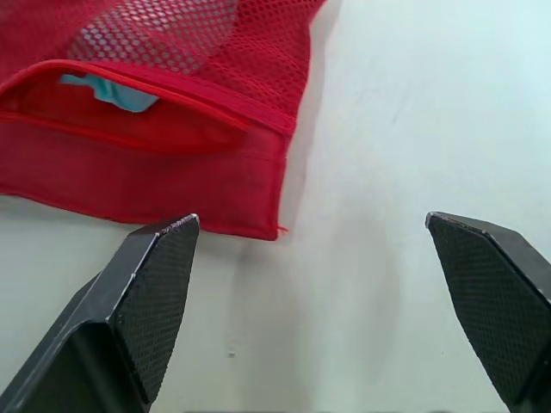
How far off is the spot at <287, 283> from whoever took this picture? Report lengths in mm. Return JSON. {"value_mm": 118}
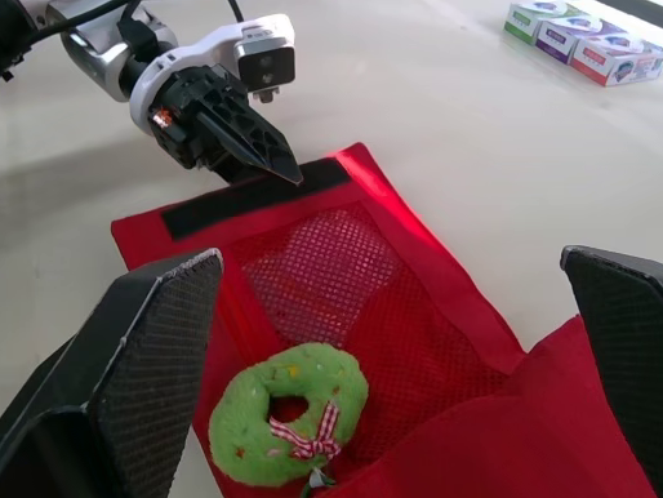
How far off is the spot at <641, 302> from whoever took this picture? Report lengths in mm. Return JSON. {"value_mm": 75}
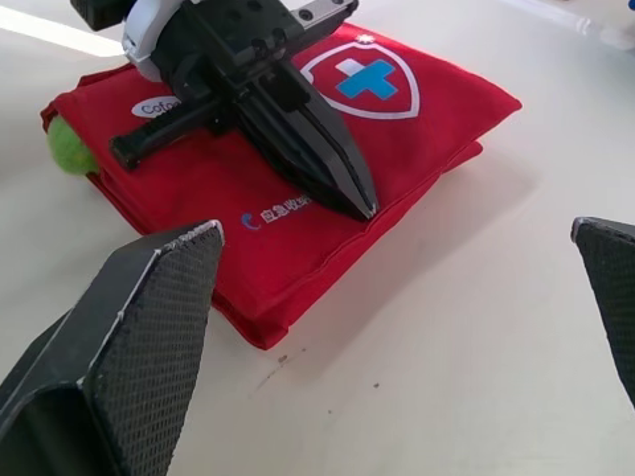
How far off is the spot at <189, 107> from whoever took this picture? Report lengths in mm. Return JSON. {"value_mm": 209}
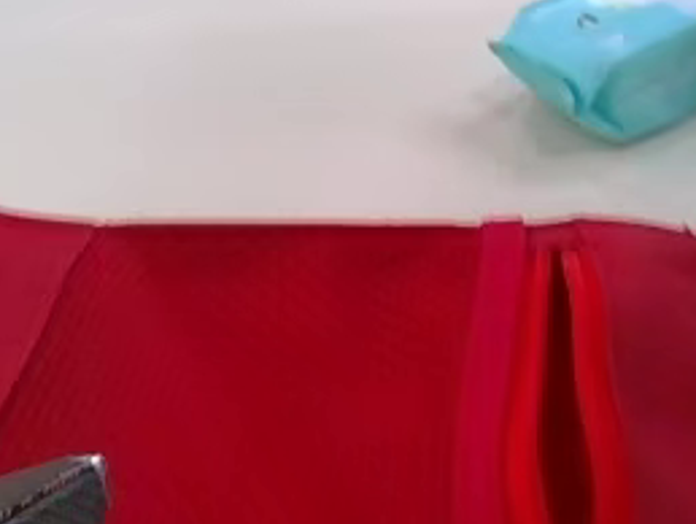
How far off is the spot at <465, 422> from whoever took this picture? Report lengths in mm. Return JSON. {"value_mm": 189}
